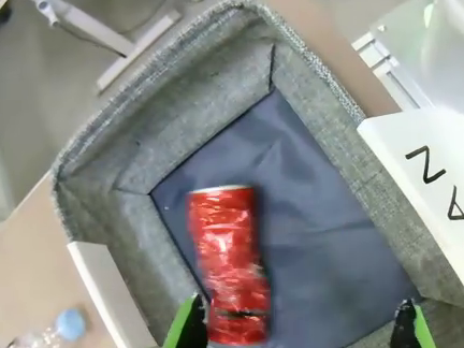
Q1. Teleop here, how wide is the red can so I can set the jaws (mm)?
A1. 49 mm

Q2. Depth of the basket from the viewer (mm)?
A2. 318 mm

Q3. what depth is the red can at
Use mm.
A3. 302 mm

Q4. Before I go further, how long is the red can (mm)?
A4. 130 mm

